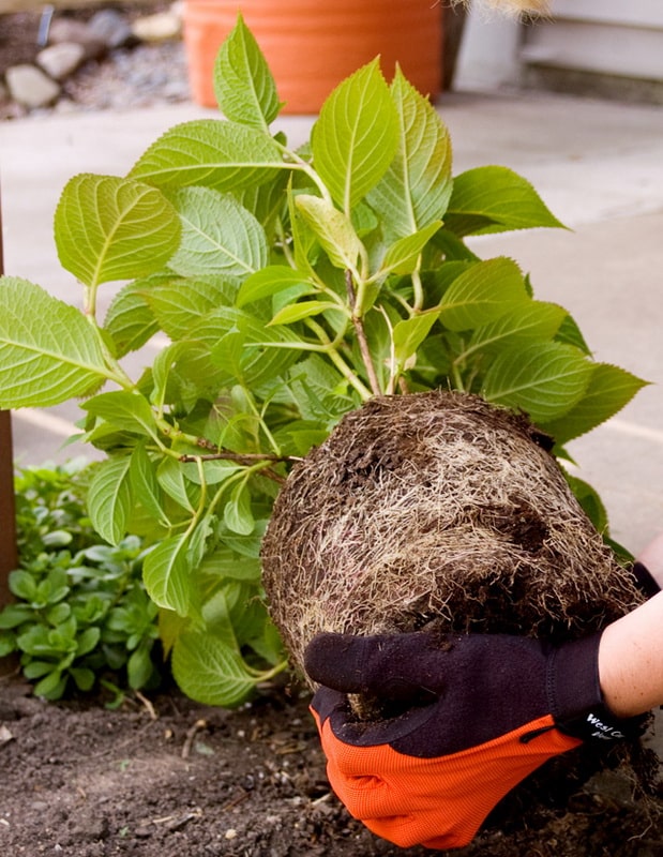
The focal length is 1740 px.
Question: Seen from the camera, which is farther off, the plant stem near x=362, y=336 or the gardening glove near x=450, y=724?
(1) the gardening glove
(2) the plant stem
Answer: 2

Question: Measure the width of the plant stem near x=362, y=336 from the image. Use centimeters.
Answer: 0.5 cm

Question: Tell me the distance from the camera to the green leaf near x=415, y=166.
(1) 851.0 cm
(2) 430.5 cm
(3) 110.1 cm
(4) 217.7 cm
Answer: 3

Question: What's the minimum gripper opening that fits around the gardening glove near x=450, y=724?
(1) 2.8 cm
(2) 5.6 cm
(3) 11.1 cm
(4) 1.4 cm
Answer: 3

